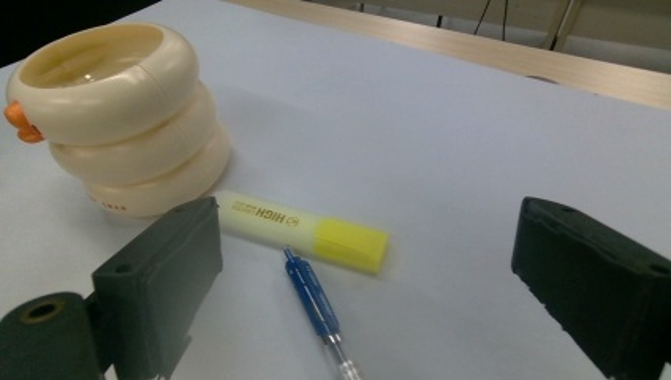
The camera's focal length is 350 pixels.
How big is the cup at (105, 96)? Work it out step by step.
Real span ≈ 12.6 cm
Edges: (81, 32), (151, 216)
Span in the image = √((151 − 81)² + (216 − 32)²) = 197 px
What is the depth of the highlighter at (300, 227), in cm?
21.8
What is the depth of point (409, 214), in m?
0.221
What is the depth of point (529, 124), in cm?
26.9
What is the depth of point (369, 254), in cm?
19.0
